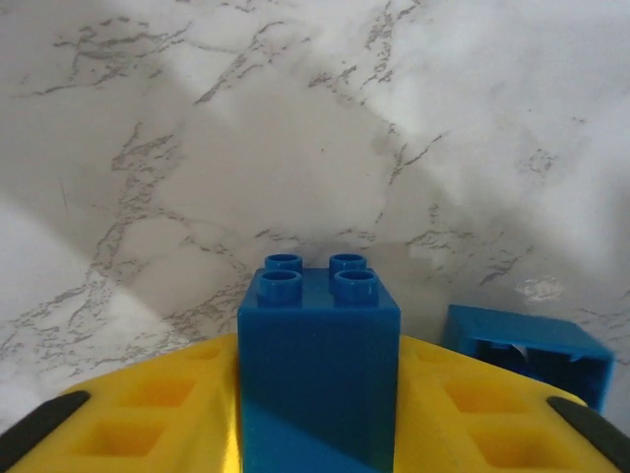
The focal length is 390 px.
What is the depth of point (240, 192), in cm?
10.1
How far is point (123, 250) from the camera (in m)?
0.10
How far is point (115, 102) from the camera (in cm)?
9.6
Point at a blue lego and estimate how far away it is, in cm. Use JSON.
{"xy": [549, 350], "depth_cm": 8.9}
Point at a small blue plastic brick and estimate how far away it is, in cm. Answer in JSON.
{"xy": [320, 329], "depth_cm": 7.6}
